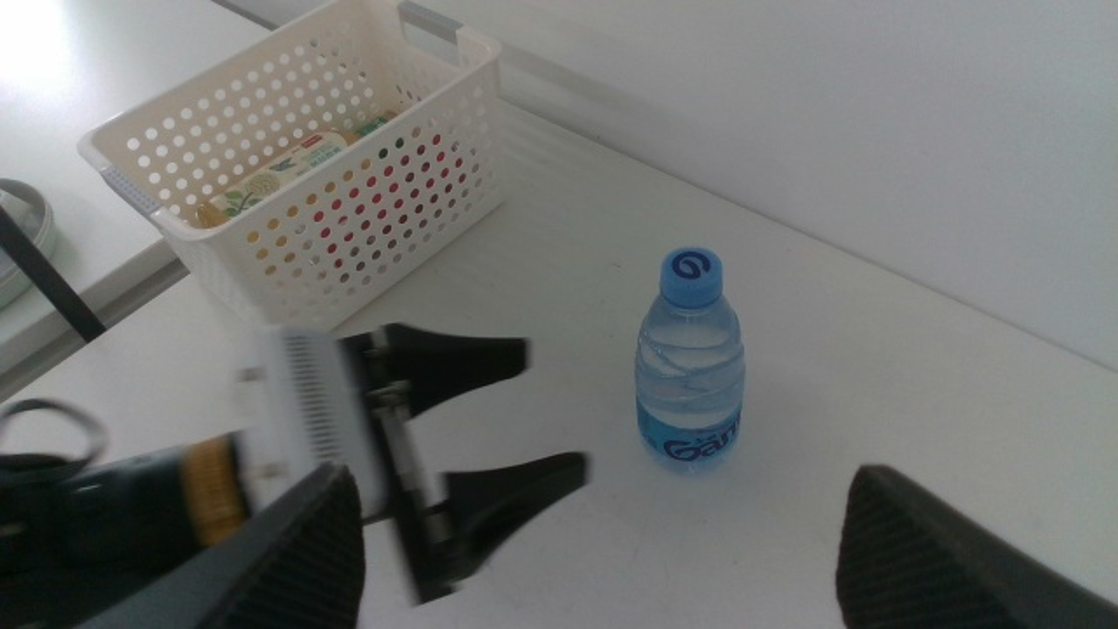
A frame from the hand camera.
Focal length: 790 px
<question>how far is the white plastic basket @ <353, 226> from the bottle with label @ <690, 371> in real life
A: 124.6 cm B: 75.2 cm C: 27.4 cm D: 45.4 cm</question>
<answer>C</answer>
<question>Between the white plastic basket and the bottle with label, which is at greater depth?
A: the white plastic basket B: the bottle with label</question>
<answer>A</answer>
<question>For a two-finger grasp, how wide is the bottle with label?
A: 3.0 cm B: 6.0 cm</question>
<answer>B</answer>
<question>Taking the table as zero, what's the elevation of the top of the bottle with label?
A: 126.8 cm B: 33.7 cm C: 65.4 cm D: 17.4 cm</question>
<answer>D</answer>
